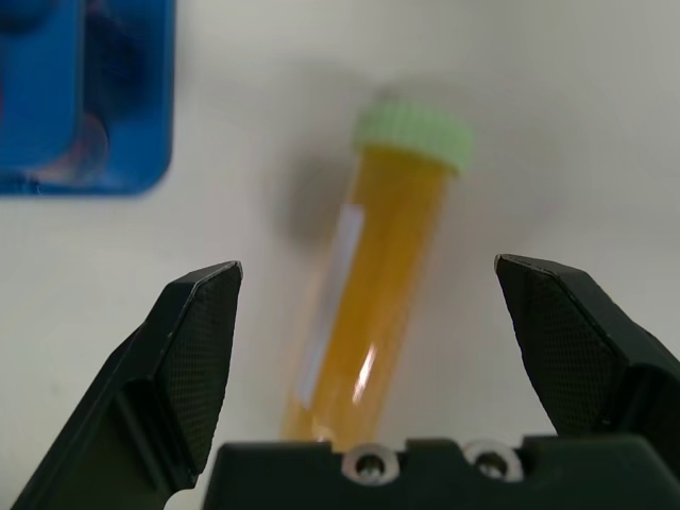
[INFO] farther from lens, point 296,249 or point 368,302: point 296,249
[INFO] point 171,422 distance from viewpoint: 6.5 cm
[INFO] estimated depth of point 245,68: 13.8 cm
